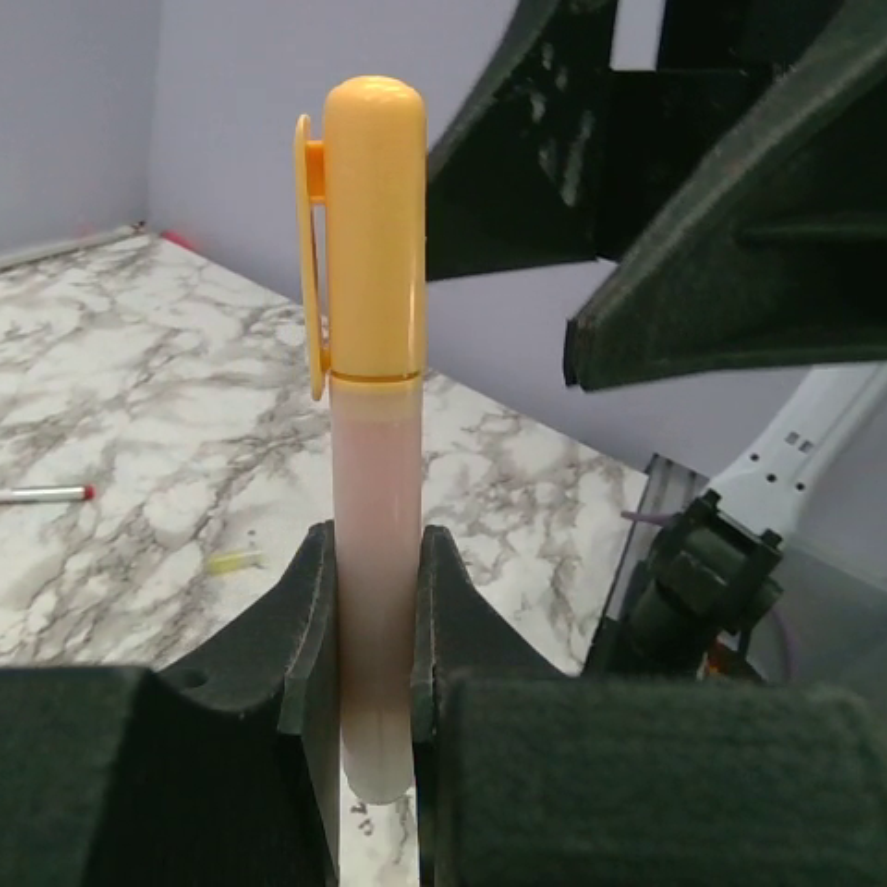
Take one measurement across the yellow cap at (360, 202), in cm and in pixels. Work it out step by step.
Actual size ≈ 3.9 cm
Endpoints: (360, 78), (360, 379)
Apparent size = 379 − 78 = 301 px
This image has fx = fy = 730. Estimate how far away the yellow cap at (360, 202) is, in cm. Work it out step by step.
Depth = focal length × actual size ÷ apparent size = 730 × 3.9 ÷ 301 = 9.5 cm
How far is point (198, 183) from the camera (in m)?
0.936
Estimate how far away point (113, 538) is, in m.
0.527
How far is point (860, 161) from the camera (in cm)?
12.7
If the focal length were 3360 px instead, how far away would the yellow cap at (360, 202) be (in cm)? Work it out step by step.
Depth = focal length × actual size ÷ apparent size = 3360 × 3.9 ÷ 301 = 43.5 cm
